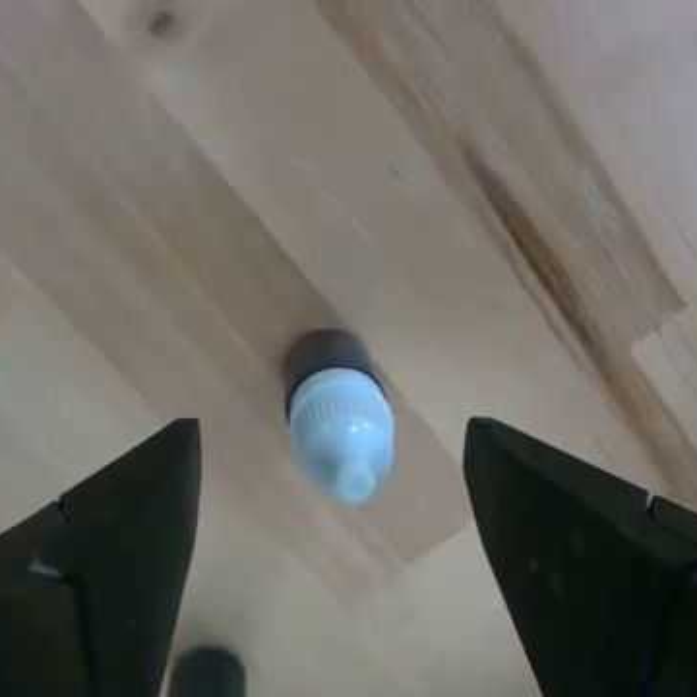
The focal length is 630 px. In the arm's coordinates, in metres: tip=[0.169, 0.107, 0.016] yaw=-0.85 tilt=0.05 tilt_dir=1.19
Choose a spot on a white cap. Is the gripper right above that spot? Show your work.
White cap: at (337, 419)
Spot straight below the gripper: (348, 453)
Error right in the image ≈ -0.002 m
Error up in the image ≈ 0.011 m
Image right, in the arm's axes = (cos(yaw), sin(yaw)) = (cos(-0.85), sin(-0.85)) = (0.660, -0.751)
Image up, in the arm's axes = (-sin(yaw), cos(yaw)) = (0.751, 0.660)
Move = error right * image right + error up * image up = -0.002 * (0.660, -0.751) + 0.011 * (0.751, 0.660) = (0.007, 0.009) m
New position = tip + move = (0.169, 0.107) + (0.007, 0.009) = (0.176, 0.116) m
Length of the move = sqrt(0.007^2 + 0.009^2) = 0.011 m
Lined up (within 0.02 m)? 0.011 < 0.02, so yes
